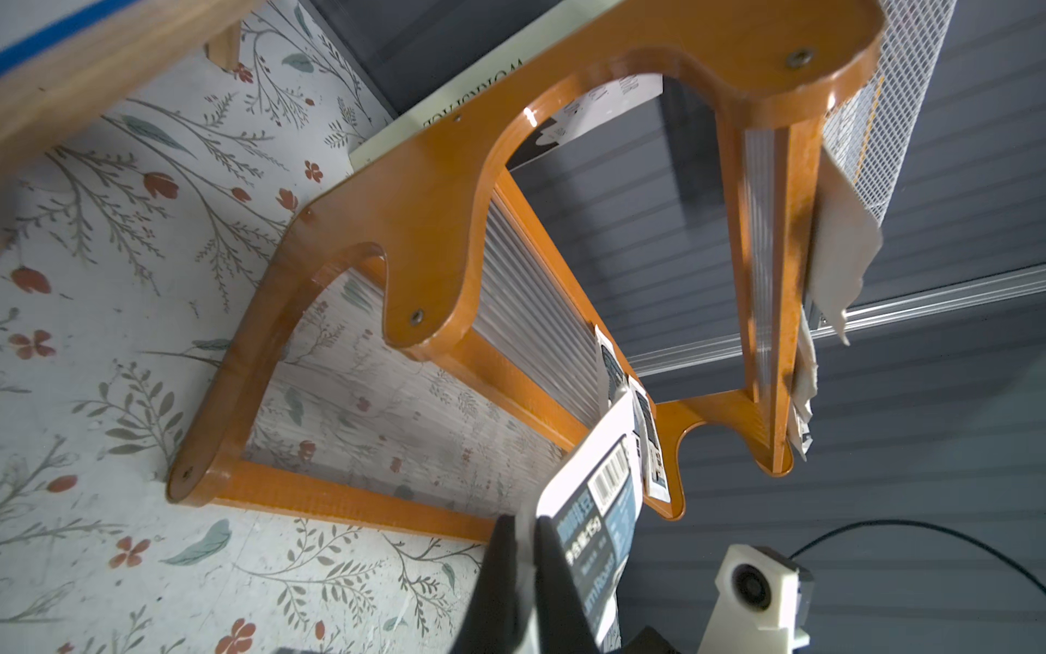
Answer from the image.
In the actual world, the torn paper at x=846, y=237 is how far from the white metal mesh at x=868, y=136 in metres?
0.354 metres
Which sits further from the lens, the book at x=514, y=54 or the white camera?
The book
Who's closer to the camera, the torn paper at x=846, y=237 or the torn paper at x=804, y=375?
The torn paper at x=846, y=237
